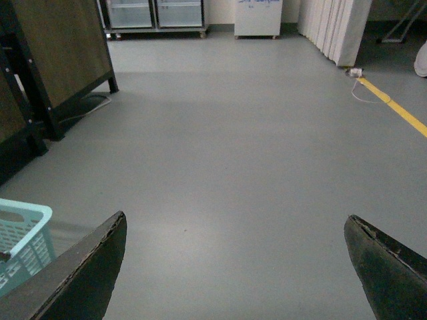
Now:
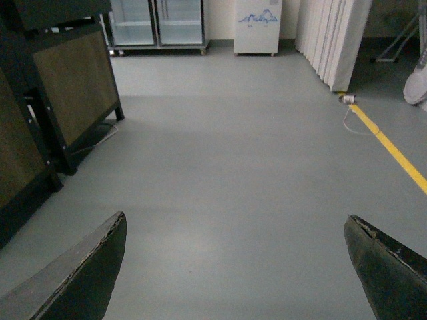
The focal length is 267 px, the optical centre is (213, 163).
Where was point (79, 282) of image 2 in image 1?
on the gripper
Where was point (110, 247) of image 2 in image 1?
on the gripper
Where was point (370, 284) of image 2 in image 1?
on the gripper
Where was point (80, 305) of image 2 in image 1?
on the gripper
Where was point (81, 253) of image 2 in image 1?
on the gripper
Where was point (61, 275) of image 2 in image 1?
on the gripper
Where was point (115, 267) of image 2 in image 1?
on the gripper
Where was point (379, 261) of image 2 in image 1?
on the gripper
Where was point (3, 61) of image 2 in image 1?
out of view
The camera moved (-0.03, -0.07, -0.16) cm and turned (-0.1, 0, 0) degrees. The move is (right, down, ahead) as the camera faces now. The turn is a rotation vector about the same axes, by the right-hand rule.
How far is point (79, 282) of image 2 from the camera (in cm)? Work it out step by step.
In image 1: it moves with the camera, so can't triangulate
Estimated depth ≈ 7.0 cm
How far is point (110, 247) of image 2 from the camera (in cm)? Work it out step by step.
In image 1: it moves with the camera, so can't triangulate
Estimated depth ≈ 8.4 cm
